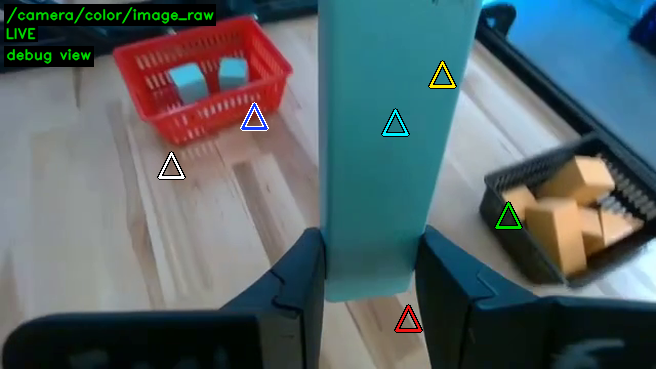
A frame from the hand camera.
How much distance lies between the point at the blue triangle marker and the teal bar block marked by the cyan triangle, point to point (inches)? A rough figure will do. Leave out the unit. 13
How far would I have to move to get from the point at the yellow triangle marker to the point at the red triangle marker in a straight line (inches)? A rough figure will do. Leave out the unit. 10
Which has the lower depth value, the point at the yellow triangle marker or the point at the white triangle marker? point at the yellow triangle marker
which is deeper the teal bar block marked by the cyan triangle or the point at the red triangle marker point at the red triangle marker
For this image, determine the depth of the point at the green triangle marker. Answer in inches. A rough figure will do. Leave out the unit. 12
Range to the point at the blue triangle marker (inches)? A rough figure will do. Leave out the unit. 15
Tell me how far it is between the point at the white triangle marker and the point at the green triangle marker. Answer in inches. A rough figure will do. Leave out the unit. 13
